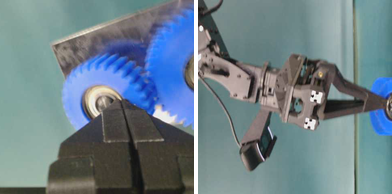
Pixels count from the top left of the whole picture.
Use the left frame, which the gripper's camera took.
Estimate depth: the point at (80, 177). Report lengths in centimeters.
I'd estimate 7.9 centimeters.
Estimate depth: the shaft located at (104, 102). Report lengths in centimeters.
I'd estimate 18.0 centimeters.
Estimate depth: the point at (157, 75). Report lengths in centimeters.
I'd estimate 17.1 centimeters.
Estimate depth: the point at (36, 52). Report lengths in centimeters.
I'd estimate 24.9 centimeters.
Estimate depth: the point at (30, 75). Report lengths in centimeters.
I'd estimate 25.9 centimeters.
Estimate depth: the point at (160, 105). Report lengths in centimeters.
I'd estimate 18.3 centimeters.
